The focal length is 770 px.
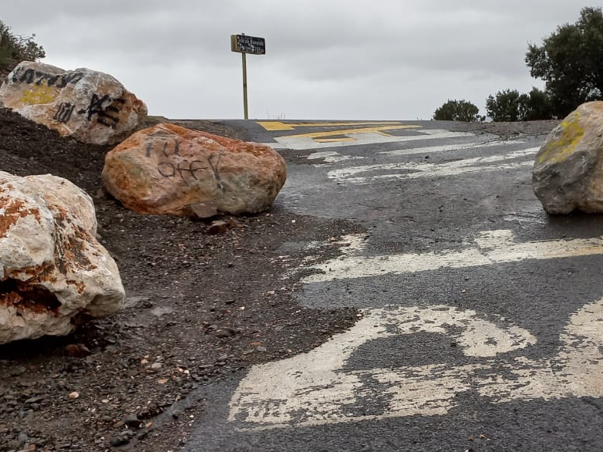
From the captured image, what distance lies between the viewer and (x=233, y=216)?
8558 mm

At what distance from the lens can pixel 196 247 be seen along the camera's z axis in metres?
7.48

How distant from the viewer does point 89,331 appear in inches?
204

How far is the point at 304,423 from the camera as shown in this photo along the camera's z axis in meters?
3.88

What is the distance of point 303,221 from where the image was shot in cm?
844

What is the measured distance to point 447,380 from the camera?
13.7 feet

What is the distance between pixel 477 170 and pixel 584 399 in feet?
23.0

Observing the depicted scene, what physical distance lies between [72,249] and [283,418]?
6.19 ft

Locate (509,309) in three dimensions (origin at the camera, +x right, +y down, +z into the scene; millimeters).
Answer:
(1436, 578, 5203)

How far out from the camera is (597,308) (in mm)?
5033

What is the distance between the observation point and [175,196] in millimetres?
8357

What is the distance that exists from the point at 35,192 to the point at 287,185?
212 inches

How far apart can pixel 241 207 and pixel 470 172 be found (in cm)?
347

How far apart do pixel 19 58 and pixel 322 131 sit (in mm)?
5860

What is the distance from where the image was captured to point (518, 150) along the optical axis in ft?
39.1

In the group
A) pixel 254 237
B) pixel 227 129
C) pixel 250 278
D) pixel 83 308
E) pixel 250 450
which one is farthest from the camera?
pixel 227 129

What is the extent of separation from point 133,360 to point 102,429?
2.82 ft

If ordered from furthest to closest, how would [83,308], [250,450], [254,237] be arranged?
[254,237]
[83,308]
[250,450]

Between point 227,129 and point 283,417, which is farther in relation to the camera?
point 227,129

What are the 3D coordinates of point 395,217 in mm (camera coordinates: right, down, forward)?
(1028, -94, 8337)

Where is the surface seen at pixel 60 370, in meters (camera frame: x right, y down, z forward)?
(-1.38, 0.85, 4.69)

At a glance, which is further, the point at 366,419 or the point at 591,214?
the point at 591,214

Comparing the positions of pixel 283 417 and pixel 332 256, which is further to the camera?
pixel 332 256
